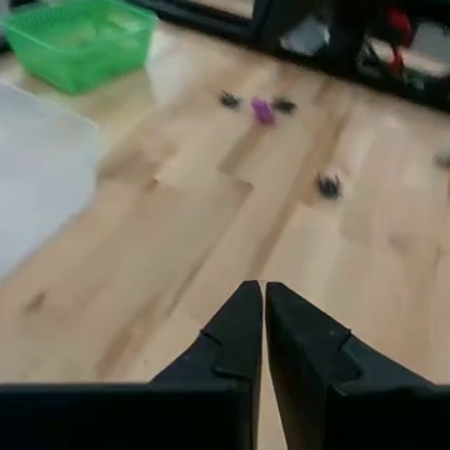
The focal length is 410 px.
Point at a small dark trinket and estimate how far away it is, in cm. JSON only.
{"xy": [283, 105], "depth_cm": 49.7}
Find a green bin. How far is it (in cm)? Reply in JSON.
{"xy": [75, 25], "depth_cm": 51.9}
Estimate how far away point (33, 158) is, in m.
0.37
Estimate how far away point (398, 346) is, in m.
0.29
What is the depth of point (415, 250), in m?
0.36
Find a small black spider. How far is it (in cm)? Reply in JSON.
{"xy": [328, 183], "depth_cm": 40.3}
